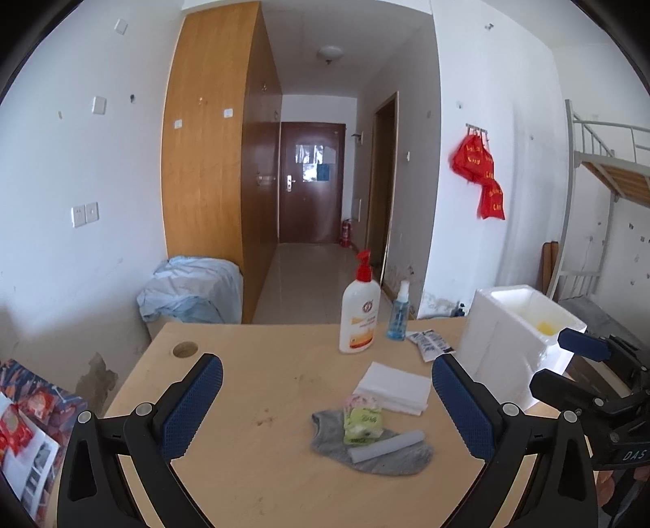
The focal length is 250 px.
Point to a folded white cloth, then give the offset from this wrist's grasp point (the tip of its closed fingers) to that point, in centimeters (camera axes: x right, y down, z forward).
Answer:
(396, 388), offset (11.4, 13.9, 24.1)

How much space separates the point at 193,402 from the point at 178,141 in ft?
5.768

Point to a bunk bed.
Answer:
[609, 179]

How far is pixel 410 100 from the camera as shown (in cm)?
160.2

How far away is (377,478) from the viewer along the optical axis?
233 millimetres

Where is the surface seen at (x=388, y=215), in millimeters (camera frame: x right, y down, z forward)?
(625, -673, 2397)

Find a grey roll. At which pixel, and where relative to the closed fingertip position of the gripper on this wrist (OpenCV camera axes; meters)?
(386, 443), offset (0.078, 0.176, 0.141)

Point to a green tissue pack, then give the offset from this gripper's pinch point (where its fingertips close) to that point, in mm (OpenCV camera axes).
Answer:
(362, 418), offset (47, 145, 162)

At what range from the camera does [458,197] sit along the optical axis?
1.456m

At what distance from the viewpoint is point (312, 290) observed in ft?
8.127

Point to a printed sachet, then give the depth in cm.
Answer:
(431, 345), 46.8 cm

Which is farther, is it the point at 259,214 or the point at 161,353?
the point at 259,214

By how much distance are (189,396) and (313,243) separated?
4137 millimetres

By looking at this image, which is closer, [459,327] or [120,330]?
[459,327]

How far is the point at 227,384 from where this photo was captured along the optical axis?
373 mm

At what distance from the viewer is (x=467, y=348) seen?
38.9 cm

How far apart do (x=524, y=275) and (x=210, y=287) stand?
2.516 metres

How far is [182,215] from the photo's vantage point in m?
1.429

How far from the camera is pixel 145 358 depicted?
39.4cm

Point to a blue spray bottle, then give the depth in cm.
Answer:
(397, 315), 49.2 cm

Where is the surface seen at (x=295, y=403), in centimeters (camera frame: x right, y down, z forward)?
(-4.9, 18.6, 35.0)

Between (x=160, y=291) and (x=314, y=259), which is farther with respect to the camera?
(x=314, y=259)

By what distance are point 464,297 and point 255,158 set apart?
2.010 metres
